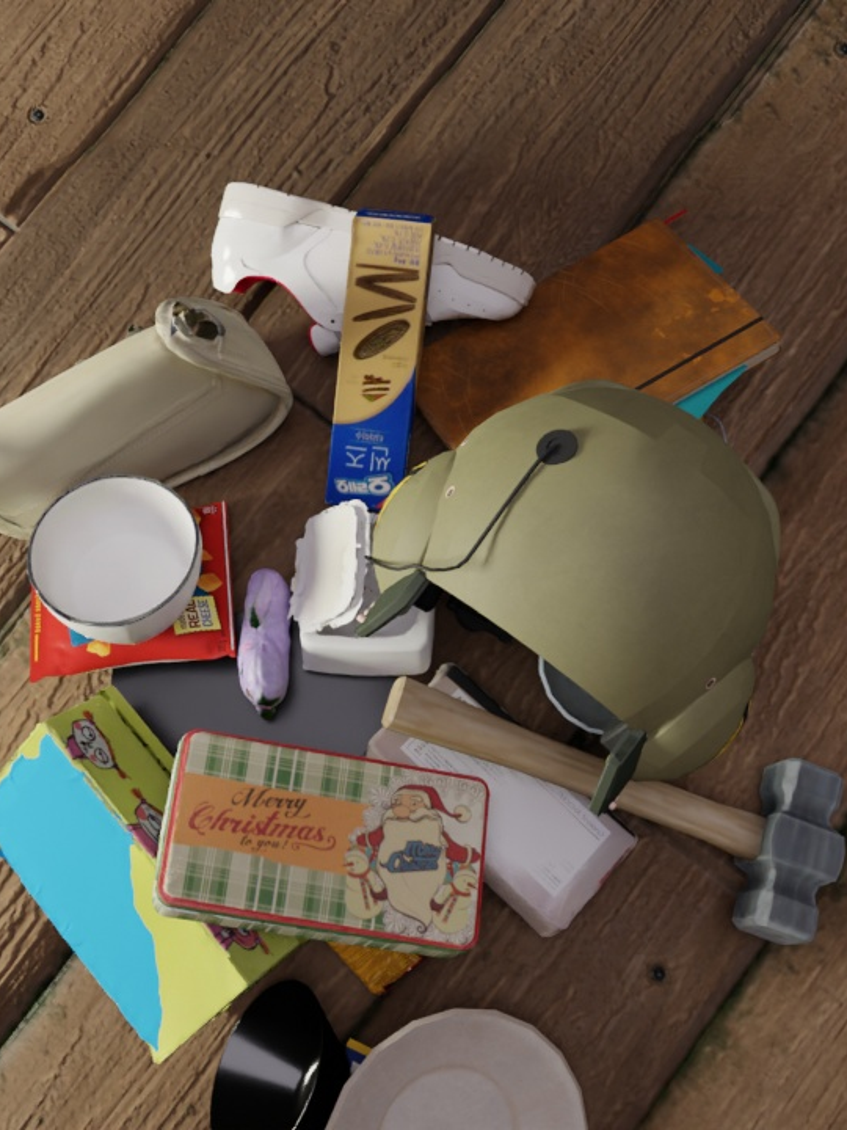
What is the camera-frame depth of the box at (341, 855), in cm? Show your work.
Edge pixels: (162, 819), (482, 873)
Real size parallel to the image plane ≈ 20.4 cm
Apparent size = √((482 - 162)² + (873 - 819)²) = 325 px
Focal length ≈ 1440 px
Depth = focal length · real size / apparent size = 1440 · 20.4 / 325 = 90.4 cm
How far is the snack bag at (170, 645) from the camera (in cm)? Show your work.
Edge pixels: (29, 604), (233, 604)
Real size parallel to the image plane ≈ 14.6 cm
Apparent size = 233 - 29 = 204 px
Depth = focal length · real size / apparent size = 1440 · 14.6 / 204 = 103.1 cm
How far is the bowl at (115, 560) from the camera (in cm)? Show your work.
Edge pixels: (27, 560), (200, 560)
Real size parallel to the image plane ≈ 11.8 cm
Apparent size = 200 - 27 = 173 px
Depth = focal length · real size / apparent size = 1440 · 11.8 / 173 = 98.2 cm
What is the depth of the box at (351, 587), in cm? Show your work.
Edge pixels: (357, 501), (358, 676)
Real size parallel to the image plane ≈ 12.0 cm
Apparent size = √((358 - 357)² + (676 - 501)²) = 175 px
Depth = focal length · real size / apparent size = 1440 · 12.0 / 175 = 98.7 cm
